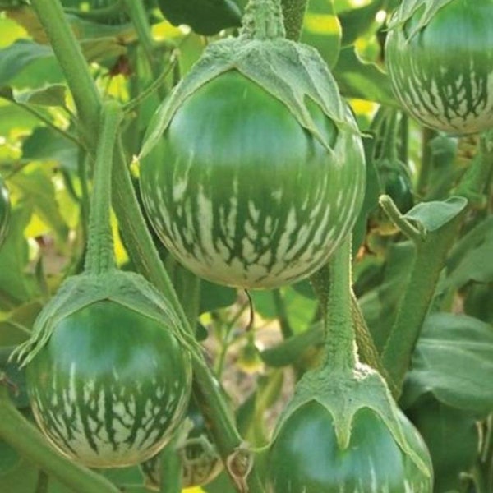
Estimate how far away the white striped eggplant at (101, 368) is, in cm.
82.9
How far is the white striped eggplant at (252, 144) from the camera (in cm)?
78.4
